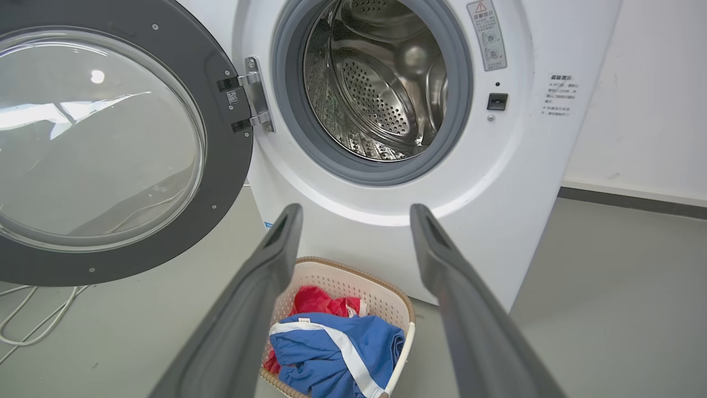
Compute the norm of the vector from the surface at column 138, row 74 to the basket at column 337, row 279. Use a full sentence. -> The real-world distance between the surface at column 138, row 74 and the basket at column 337, row 279 is approximately 19.5 in.
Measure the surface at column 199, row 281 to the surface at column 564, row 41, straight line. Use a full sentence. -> The straight-line distance between the surface at column 199, row 281 and the surface at column 564, row 41 is 36.5 in.
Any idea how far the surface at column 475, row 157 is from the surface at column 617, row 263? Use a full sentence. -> A straight line from the surface at column 475, row 157 to the surface at column 617, row 263 would be 25.0 in long.
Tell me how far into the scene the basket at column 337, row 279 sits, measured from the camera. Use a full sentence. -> The basket at column 337, row 279 has a depth from the camera of 23.6 in.
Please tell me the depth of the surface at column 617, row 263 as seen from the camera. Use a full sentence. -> The surface at column 617, row 263 sits 27.3 in from the camera.
